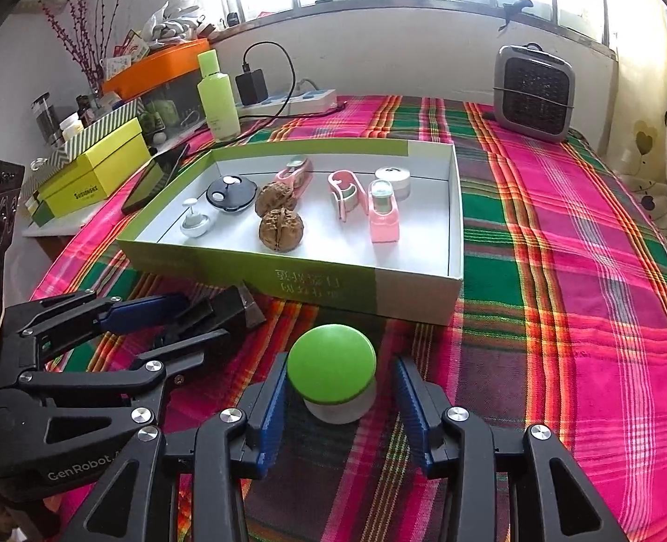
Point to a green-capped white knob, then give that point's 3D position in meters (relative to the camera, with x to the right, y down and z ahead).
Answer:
(331,365), at (-0.001, 0.034, 0.100)

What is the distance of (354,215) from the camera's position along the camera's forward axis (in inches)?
8.07

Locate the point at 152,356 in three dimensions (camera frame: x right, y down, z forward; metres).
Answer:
(-0.076, 0.034, 0.099)

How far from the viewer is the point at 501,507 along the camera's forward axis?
0.07m

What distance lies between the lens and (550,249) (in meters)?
0.16

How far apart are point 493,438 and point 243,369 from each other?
118mm

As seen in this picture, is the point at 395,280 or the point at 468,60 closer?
the point at 395,280

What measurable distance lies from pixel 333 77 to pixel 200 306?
0.60 metres

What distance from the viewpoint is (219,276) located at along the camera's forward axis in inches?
6.47

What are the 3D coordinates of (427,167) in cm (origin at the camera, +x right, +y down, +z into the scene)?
(7.8, -8.7, 22.1)

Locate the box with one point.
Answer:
(249,264)

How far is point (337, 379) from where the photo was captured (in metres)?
0.10

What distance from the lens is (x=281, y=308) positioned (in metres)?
0.16

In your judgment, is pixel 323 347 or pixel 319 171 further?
pixel 319 171

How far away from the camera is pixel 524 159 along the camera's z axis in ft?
0.83

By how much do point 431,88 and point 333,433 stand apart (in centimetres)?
63.2

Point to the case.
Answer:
(233, 304)

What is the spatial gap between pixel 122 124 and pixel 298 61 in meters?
0.40

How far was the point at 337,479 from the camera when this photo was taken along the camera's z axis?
95mm
